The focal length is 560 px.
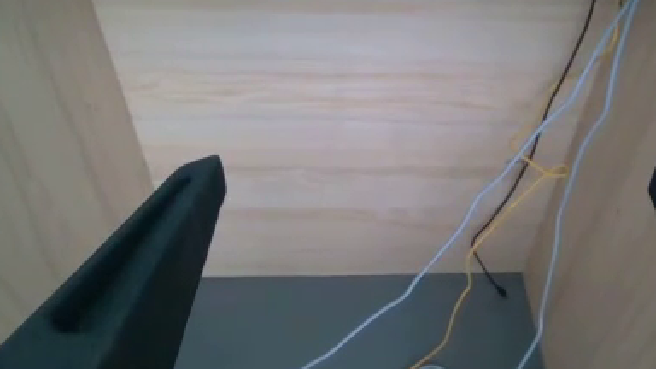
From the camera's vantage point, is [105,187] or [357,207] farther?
[357,207]

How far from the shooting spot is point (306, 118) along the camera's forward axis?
3.107 feet

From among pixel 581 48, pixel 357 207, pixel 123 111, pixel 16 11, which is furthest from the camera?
pixel 357 207

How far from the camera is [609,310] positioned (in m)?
0.829

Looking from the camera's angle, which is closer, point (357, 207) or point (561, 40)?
point (561, 40)

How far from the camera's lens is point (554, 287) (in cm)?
103.2

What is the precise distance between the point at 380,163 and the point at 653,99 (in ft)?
1.480

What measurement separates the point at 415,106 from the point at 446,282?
17.47 inches

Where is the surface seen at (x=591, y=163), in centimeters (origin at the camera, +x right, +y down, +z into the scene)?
(42.4, -3.3, 88.6)

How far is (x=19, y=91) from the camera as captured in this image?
2.140 feet

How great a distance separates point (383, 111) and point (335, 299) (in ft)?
1.442

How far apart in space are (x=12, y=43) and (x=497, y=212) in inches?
31.65

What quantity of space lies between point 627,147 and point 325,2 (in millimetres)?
469

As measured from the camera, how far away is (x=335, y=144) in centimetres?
98.4

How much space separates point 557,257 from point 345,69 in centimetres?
52.0

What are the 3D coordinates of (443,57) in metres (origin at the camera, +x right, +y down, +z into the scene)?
(0.175, -0.189, 0.858)

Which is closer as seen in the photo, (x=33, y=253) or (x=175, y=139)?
(x=33, y=253)

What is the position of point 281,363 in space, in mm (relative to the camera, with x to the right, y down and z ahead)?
(-84, 339, 1105)

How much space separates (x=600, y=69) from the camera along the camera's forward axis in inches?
32.87

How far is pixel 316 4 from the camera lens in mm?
811

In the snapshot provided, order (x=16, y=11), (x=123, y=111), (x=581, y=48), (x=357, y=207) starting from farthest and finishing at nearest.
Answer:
(x=357, y=207)
(x=123, y=111)
(x=581, y=48)
(x=16, y=11)

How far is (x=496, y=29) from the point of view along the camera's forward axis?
2.703 ft

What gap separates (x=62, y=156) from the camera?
2.403 ft
